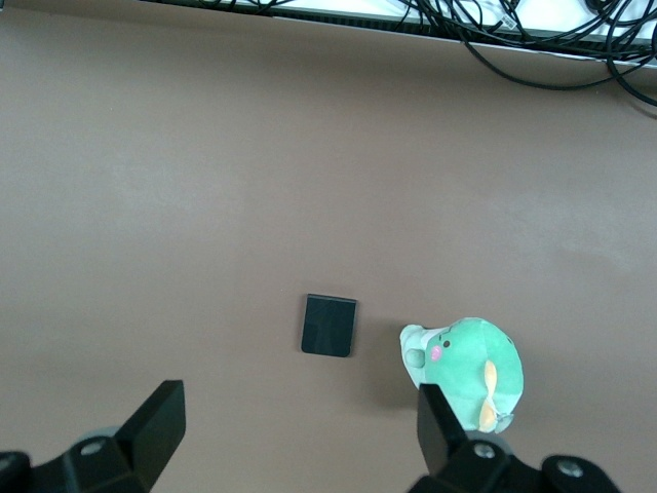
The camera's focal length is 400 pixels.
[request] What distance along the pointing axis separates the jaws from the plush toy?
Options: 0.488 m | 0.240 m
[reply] 0.240 m
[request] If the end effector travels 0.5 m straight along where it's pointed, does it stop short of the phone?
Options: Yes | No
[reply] No
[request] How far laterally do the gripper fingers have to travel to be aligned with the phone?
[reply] Right: 0.013 m.
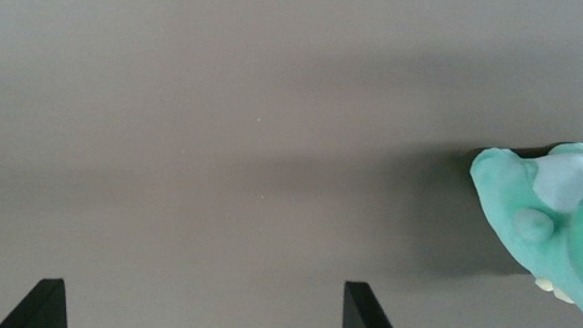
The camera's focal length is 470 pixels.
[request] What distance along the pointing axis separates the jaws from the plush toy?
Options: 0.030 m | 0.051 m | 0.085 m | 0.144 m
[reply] 0.144 m
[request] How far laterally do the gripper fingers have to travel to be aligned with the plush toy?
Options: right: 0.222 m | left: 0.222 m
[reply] right: 0.222 m
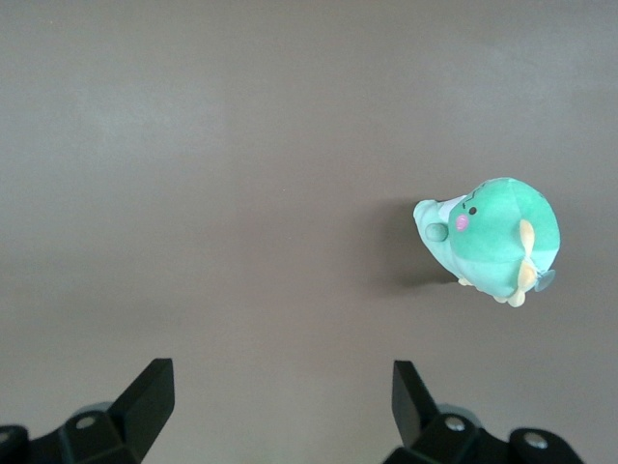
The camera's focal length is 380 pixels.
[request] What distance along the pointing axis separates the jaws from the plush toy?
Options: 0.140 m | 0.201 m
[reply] 0.201 m
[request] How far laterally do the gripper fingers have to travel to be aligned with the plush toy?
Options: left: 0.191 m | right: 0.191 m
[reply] right: 0.191 m
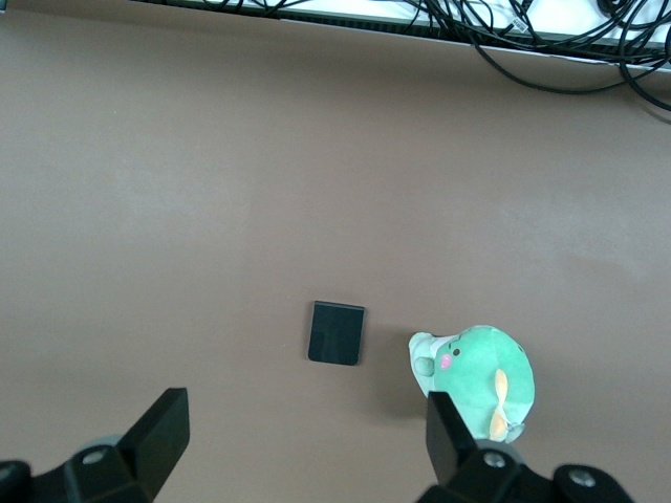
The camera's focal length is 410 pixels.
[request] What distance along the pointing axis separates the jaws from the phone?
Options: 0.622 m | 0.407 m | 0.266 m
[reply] 0.407 m
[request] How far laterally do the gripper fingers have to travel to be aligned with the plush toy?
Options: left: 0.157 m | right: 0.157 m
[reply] right: 0.157 m
